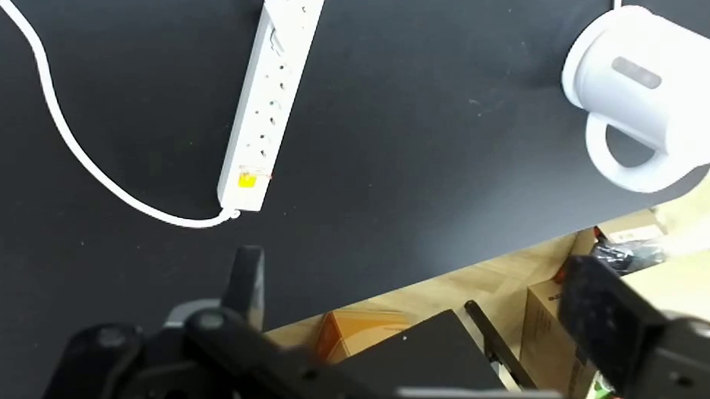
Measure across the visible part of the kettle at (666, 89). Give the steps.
True size ≈ 21.9 cm
Edge pixels: (640, 191), (682, 27)
Apparent size = sqrt((682 - 640)^2 + (191 - 27)^2) = 169 px
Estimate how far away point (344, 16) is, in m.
0.609
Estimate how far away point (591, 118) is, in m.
0.783
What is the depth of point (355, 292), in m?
0.856
